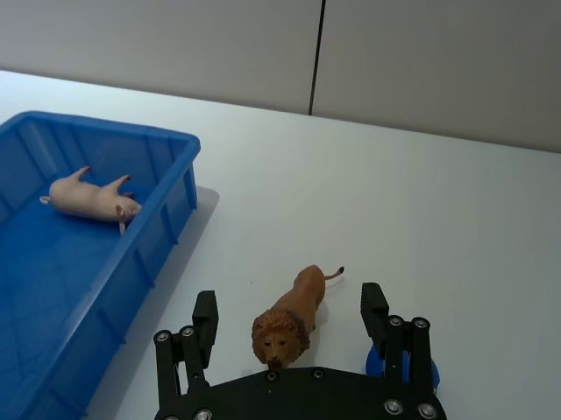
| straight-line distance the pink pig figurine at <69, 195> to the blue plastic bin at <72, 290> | 0.086 metres |
